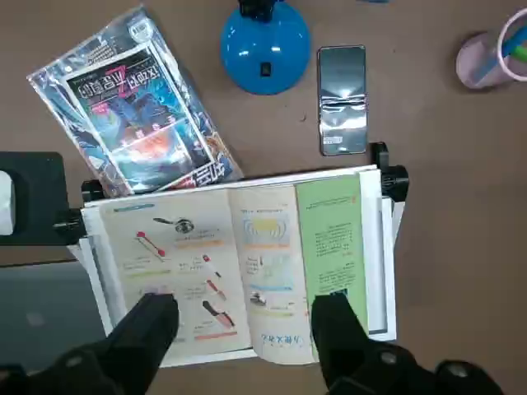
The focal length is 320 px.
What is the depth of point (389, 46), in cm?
49.6
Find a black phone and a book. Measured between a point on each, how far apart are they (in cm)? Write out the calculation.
Black phone: at (342, 111), depth ≈ 51.1 cm
Book: at (244, 257), depth ≈ 41.9 cm
Difference across the image ≈ 26.6 cm
Depth difference = 51.1 - 41.9 = 9.2 cm
Distance = √(difference across the image² + depth difference²) = √(26.6² + 9.2²) = 28.1 cm
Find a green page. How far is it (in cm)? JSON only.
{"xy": [328, 202], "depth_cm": 39.4}
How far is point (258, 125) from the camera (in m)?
0.520
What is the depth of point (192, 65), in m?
0.498
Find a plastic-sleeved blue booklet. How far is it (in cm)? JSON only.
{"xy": [118, 92], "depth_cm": 47.7}
